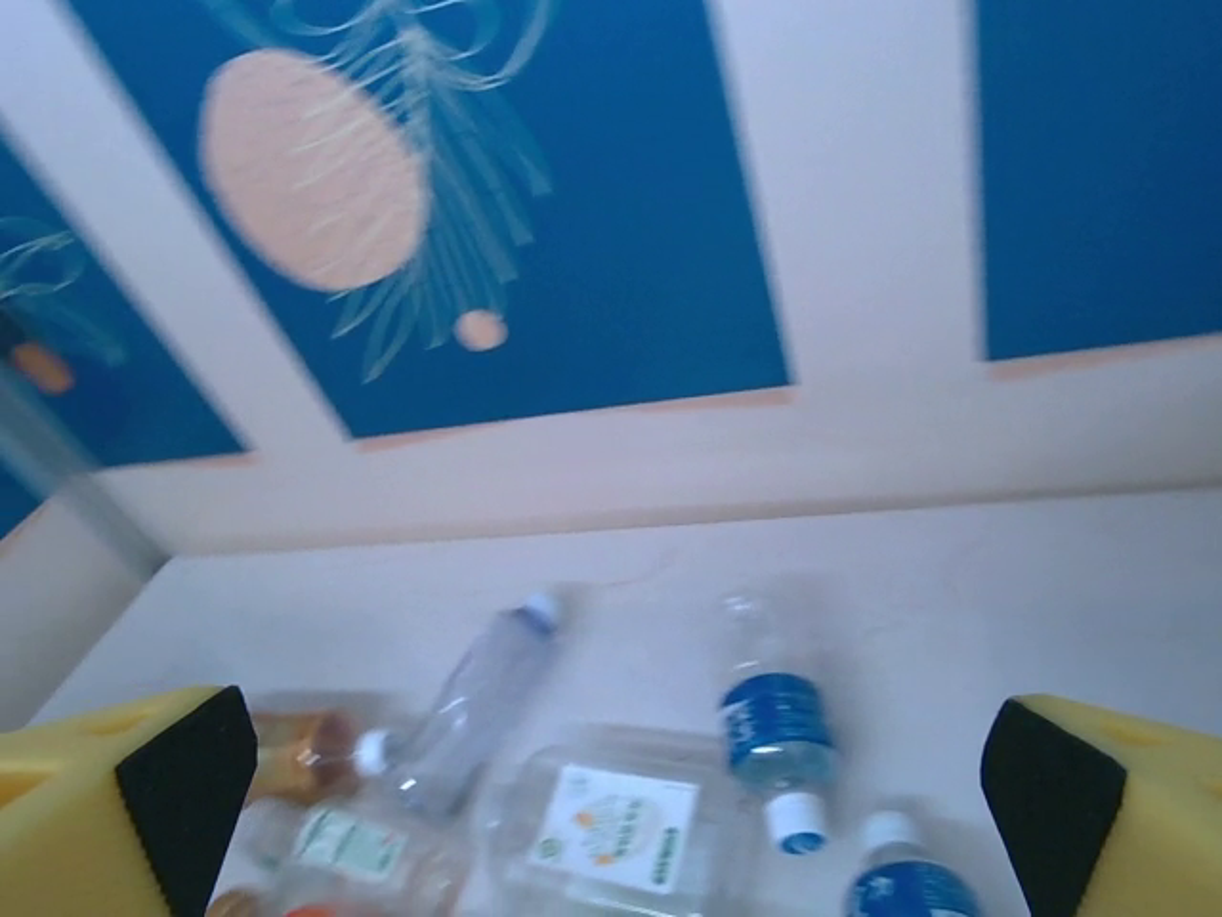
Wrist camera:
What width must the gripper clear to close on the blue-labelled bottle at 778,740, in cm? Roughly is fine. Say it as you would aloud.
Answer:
six centimetres
